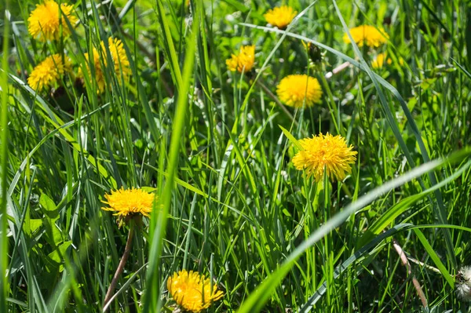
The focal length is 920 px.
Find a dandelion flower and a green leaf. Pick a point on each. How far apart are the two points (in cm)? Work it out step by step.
Dandelion flower: at (325, 157), depth ≈ 61.5 cm
Green leaf: at (435, 257), depth ≈ 57.6 cm
Difference across the image ≈ 9.1 cm
Depth difference = 61.5 - 57.6 = 3.9 cm
Distance = sqrt(difference across the image^2 + depth difference^2) = sqrt(9.1^2 + 3.9^2) = 9.9 cm
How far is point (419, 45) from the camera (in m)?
0.885
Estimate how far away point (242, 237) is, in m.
0.695
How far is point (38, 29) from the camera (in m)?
0.808
